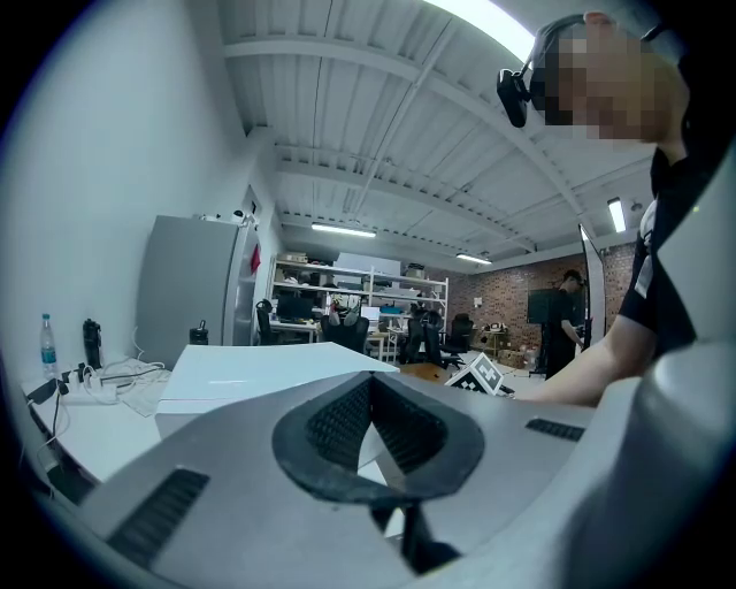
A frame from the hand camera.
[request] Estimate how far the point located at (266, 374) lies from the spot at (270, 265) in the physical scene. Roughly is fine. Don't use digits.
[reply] eleven feet
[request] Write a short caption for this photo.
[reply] A gripper's-eye view of a busy workshop with a brick wall and a metal ceiling.
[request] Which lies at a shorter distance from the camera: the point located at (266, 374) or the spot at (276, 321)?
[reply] the point located at (266, 374)
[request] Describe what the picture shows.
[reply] A fisheye view past a dark gripper shows a white box on a table, a person with a blurred face on the right, and a room with shelves, desks, office chairs and another person standing in the background.
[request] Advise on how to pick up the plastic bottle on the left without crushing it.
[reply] Grip it gently around the middle
